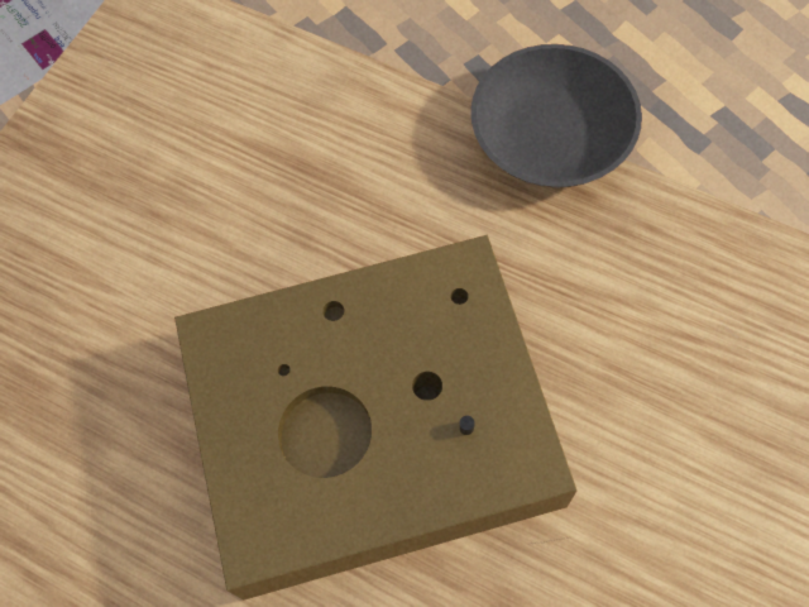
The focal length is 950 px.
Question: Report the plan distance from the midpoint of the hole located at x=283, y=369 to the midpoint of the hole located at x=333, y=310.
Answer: 1.4 inches

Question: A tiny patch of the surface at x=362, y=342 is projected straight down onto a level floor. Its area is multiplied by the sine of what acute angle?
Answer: 90 degrees

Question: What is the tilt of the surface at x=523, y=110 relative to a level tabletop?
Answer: 1 degree

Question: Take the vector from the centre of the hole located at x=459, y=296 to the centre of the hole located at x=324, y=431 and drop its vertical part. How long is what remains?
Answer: 3.5 inches

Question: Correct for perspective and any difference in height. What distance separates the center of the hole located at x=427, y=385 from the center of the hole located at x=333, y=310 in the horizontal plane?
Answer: 2.3 inches

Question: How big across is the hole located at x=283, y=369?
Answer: 0.2 inches

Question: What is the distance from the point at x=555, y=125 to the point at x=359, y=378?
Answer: 7.5 inches

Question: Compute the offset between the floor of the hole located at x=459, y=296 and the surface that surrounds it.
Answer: 0.5 inches

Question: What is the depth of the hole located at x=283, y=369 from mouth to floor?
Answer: 0.2 inches

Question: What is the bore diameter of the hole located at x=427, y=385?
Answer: 0.5 inches

